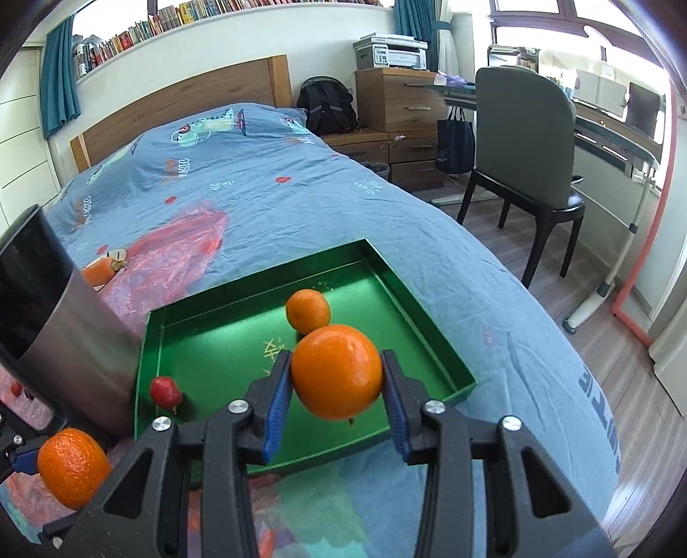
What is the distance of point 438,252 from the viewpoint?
32.9 centimetres

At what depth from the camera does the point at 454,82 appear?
908 mm

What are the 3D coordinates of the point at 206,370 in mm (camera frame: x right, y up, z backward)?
(-138, -87, -247)

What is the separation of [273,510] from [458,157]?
5.434 ft

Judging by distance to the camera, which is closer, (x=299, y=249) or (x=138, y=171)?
(x=299, y=249)

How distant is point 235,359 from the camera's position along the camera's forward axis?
255mm

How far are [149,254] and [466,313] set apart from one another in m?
0.527

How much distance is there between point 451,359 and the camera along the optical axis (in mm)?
205

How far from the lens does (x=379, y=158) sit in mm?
1449

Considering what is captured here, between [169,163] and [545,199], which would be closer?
[545,199]

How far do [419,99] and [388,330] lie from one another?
161.7 cm

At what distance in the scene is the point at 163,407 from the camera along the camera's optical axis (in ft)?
0.654

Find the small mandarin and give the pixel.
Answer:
(308, 311)

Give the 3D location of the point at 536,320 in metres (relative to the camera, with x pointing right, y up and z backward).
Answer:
(0.230, -0.037, -0.239)

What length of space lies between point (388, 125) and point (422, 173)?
415 mm

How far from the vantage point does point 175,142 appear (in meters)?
0.900

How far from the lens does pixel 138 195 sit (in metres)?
0.772
